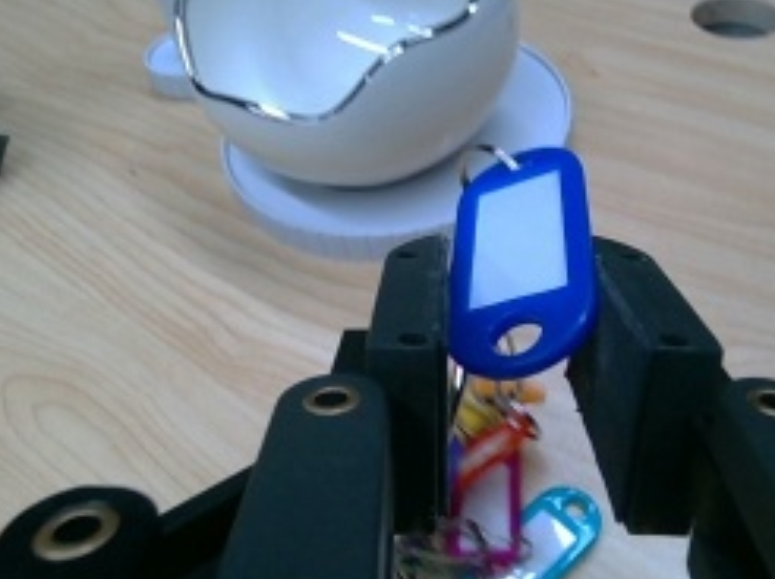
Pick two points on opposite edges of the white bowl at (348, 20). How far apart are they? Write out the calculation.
True span ≈ 13.2 cm
Edges: (181, 39), (515, 39)
Span in pixels = 515 − 181 = 334 px
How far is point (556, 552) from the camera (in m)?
0.20
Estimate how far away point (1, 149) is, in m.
0.34
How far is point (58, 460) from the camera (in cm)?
23.7
